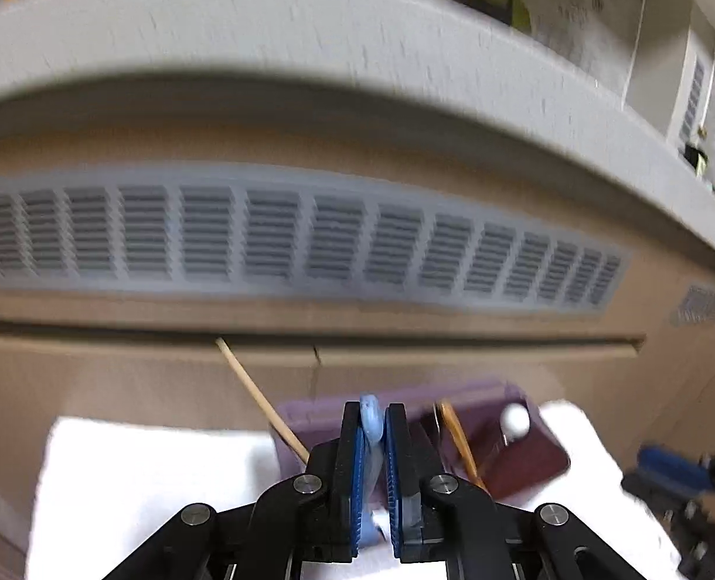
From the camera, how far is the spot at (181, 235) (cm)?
18.1

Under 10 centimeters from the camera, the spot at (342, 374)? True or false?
False.

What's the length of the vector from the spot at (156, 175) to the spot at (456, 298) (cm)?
20.4

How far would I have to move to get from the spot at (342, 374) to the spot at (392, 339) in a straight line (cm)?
4.5

